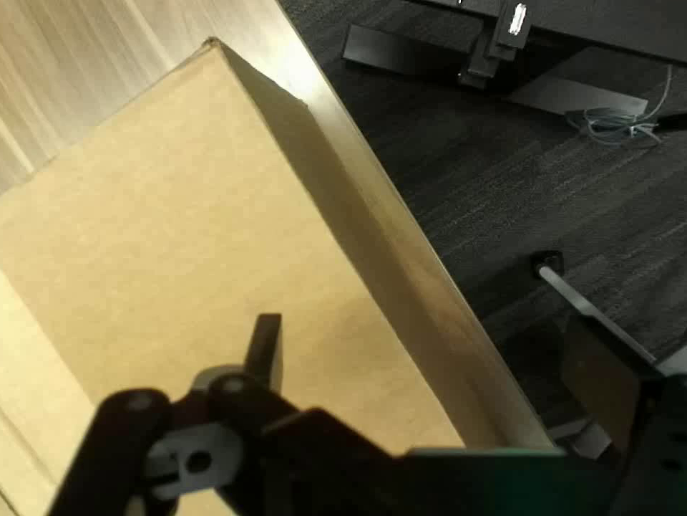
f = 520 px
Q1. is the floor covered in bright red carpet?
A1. no, the floor is dark grey.

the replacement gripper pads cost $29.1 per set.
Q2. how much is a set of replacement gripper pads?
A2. a set costs $29.1.

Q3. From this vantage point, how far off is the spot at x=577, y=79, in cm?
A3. ~112.5 centimetres.

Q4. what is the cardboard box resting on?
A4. the cardboard box is on a wooden surface.

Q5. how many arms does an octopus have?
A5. an octopus has eight arms.

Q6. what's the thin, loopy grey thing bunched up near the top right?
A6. a coiled cable

